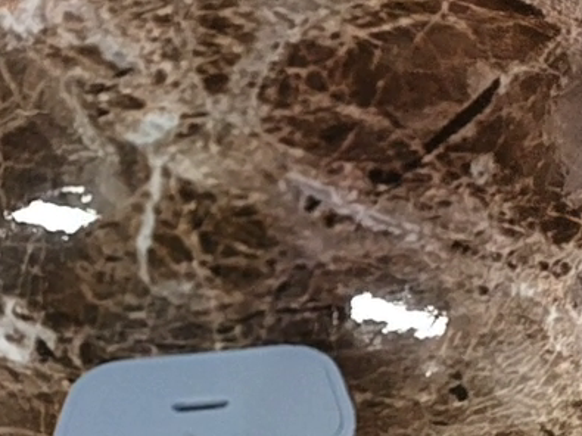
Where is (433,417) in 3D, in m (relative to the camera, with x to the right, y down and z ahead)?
(0.030, 0.039, 0.094)

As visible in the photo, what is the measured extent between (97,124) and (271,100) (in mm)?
25

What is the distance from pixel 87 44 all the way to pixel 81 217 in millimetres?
26

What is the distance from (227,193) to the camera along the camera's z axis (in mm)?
74

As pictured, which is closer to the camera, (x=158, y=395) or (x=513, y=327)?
(x=158, y=395)

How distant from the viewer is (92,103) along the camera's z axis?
66 millimetres

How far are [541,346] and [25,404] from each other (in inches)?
4.00

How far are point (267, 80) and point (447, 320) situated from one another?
0.170ft

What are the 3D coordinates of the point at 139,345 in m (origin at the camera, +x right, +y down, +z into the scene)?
(-0.025, 0.021, 0.079)

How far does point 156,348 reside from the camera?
0.262 ft

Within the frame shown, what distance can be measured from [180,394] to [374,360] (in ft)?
0.117

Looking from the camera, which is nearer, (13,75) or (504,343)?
(13,75)

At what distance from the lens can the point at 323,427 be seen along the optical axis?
6.4 centimetres

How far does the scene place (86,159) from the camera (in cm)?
6.9

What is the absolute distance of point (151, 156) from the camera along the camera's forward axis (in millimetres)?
70

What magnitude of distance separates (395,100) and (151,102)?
0.116 ft

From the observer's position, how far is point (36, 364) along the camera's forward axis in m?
0.077

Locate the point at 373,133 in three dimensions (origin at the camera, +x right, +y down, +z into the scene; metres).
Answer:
(0.012, -0.012, 0.074)

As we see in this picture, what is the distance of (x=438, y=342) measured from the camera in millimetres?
88

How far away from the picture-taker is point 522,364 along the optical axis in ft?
0.308

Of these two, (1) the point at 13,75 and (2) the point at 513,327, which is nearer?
(1) the point at 13,75
